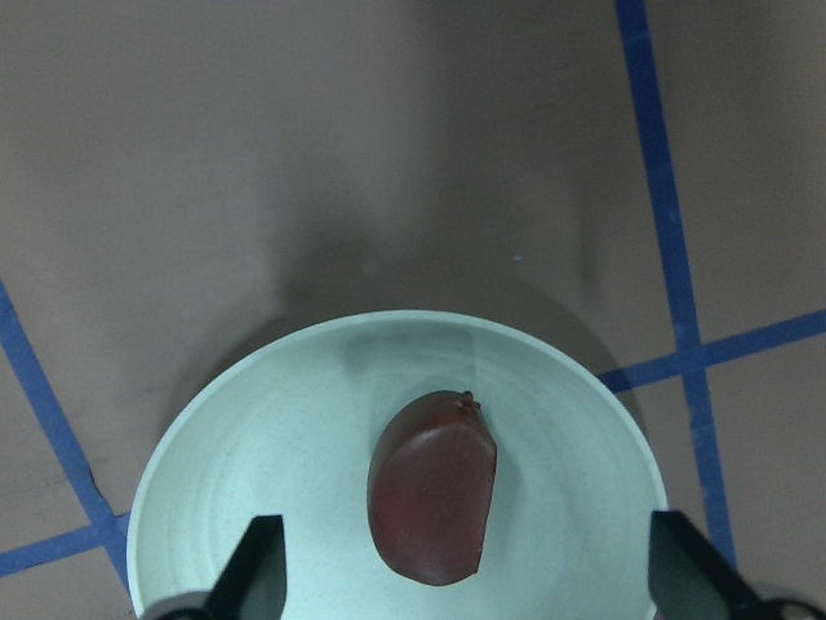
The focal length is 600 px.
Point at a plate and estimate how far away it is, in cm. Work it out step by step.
Location: (276, 438)
Edges: (147, 465), (656, 465)
Apparent size = 656 - 147 = 509 px
Actual size ≈ 17.8 cm
Depth = focal length × actual size / apparent size = 600 × 17.8 / 509 = 21.0 cm
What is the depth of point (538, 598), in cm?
25.3
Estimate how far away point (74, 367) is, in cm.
22.0
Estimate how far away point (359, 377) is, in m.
0.22
